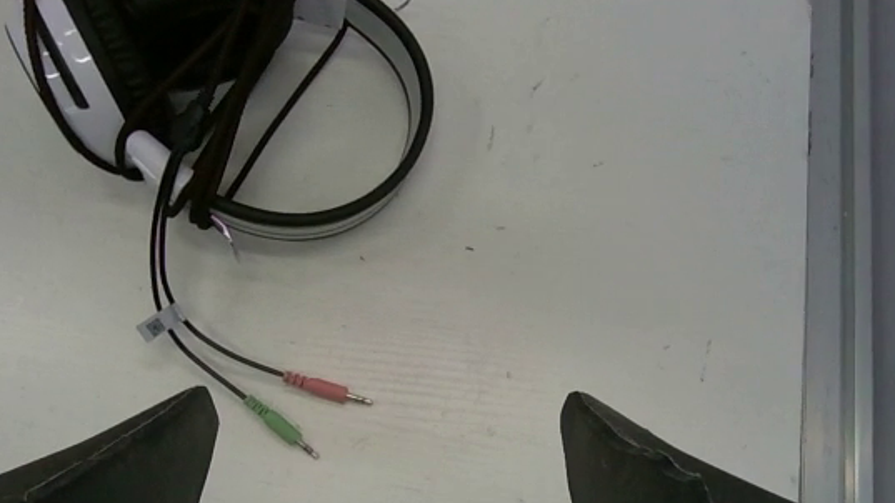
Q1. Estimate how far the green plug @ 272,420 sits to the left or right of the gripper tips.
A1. left by 6.8cm

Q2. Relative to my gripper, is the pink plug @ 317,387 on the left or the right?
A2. left

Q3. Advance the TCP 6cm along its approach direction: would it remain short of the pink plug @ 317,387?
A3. yes

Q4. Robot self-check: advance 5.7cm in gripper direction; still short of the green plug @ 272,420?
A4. yes

